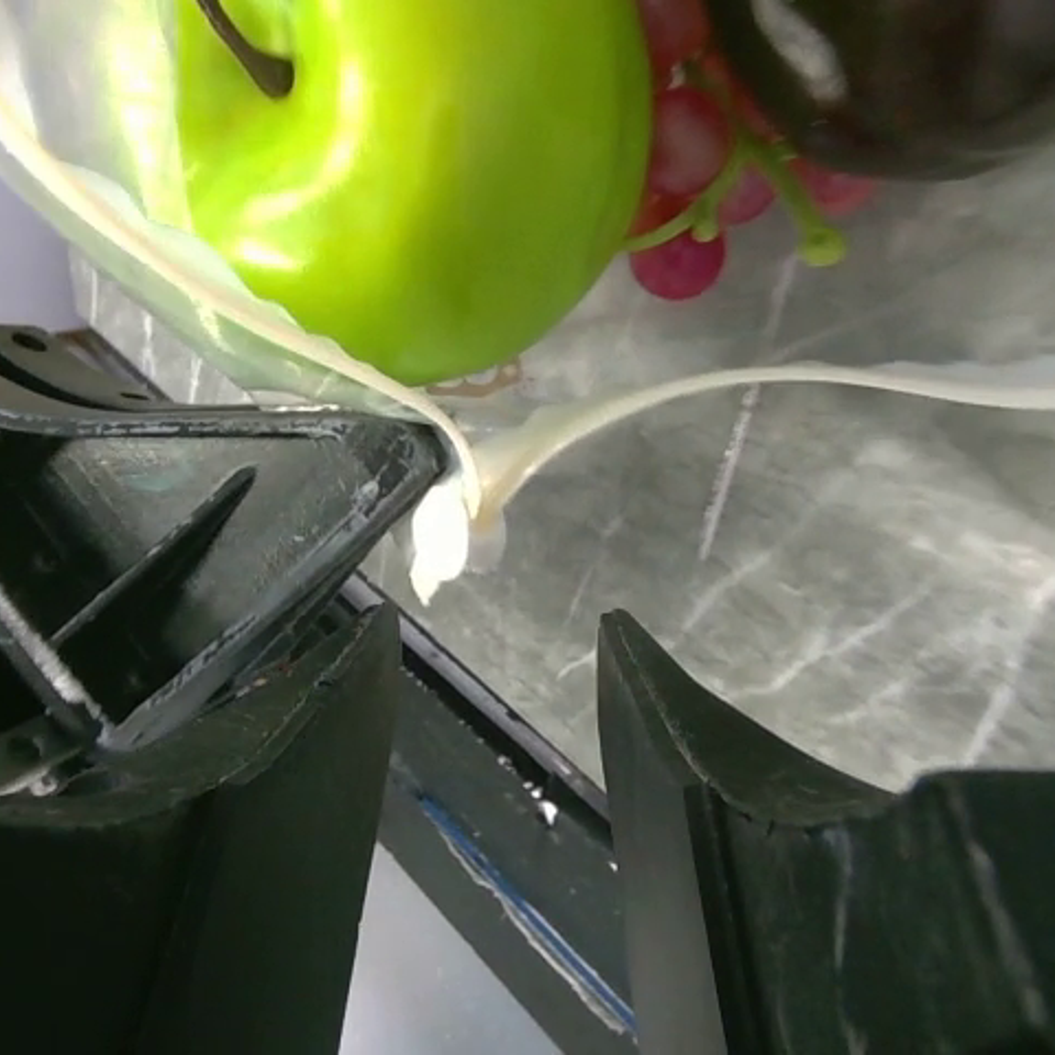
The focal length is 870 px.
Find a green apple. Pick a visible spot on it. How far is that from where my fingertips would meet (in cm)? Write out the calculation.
Where the fingertips would meet: pixel (493, 630), depth ≈ 14.9 cm
Green apple: pixel (416, 170), depth ≈ 10.9 cm
Forward = object depth - fingertip depth = 10.9 - 14.9 = -4.0 cm
Right of the fingertips ≈ -0.8 cm
Down from the fingertips ≈ -6.3 cm
Straight-line distance = sqrt(forward^2 + right^2 + down^2) = sqrt((-4.0)^2 + (-0.8)^2 + (-6.3)^2) = 7.5 cm
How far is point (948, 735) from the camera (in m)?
0.20
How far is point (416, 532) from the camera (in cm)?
15.3
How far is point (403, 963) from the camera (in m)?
0.47
